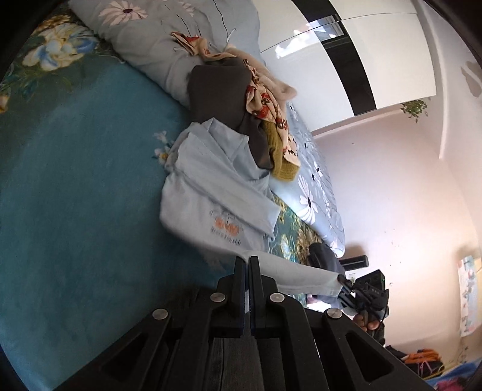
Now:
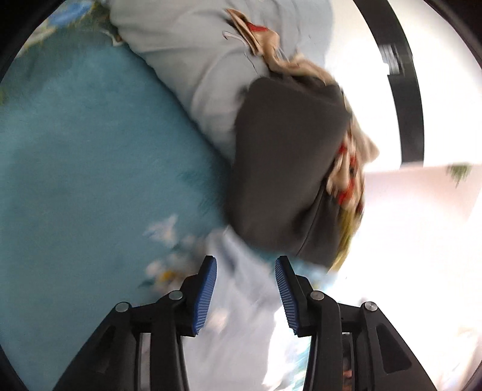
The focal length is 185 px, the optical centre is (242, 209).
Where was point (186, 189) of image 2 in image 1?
[169, 121]
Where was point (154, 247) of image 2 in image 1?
[157, 142]
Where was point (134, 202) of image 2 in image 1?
[147, 125]
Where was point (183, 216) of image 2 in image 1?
[169, 131]
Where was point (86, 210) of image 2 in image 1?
[126, 127]
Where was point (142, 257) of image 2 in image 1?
[152, 146]
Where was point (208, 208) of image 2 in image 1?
[182, 129]
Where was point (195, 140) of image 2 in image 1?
[170, 101]
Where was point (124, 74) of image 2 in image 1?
[131, 77]
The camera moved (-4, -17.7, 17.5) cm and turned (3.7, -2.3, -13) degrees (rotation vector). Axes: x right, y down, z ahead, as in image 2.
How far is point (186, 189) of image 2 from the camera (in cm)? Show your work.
In image 1: (169, 121)
Lens distortion: too large to triangulate
Estimated depth ≈ 18.9 cm
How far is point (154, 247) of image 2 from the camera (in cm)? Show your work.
In image 1: (157, 142)
Lens distortion: too large to triangulate
Estimated depth ≈ 15.5 cm
